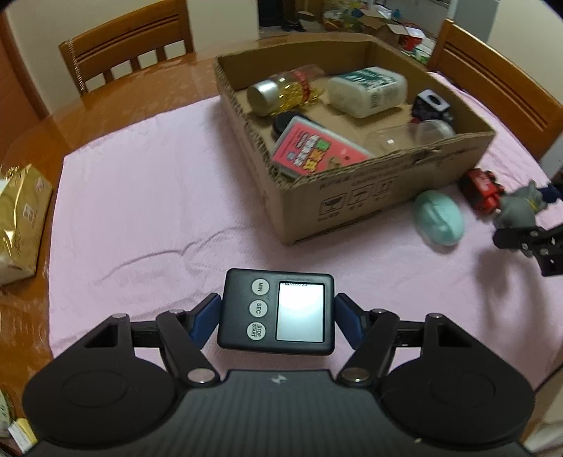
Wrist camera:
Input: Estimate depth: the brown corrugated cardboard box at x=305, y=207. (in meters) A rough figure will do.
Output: 0.17 m
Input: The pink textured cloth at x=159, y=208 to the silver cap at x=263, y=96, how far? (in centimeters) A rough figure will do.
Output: 16 cm
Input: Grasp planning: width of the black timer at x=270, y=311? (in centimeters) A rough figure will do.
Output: 6 cm
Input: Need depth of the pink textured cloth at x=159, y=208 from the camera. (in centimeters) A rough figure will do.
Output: 24 cm
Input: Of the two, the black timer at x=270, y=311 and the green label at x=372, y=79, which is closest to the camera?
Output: The black timer
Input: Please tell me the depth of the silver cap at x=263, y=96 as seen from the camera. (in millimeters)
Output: 248 mm
